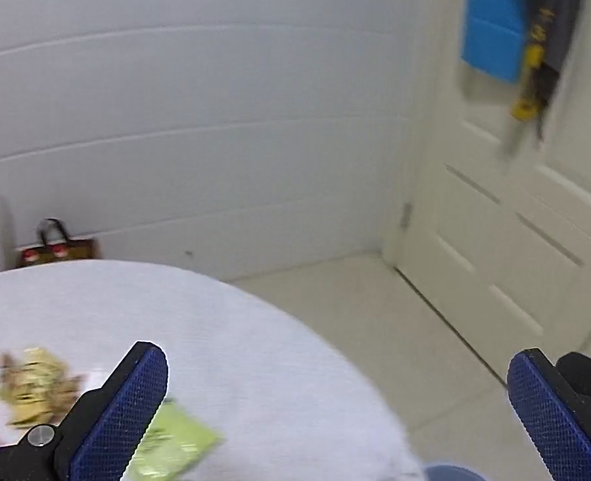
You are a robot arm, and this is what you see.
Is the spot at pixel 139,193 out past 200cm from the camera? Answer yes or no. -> no
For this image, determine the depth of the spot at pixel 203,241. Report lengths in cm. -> 109.5cm
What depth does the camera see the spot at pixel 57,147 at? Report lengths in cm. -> 86.5cm
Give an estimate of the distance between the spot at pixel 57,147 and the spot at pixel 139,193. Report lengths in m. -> 0.245m
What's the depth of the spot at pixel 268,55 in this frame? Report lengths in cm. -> 90.0cm
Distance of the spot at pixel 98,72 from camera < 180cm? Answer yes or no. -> yes
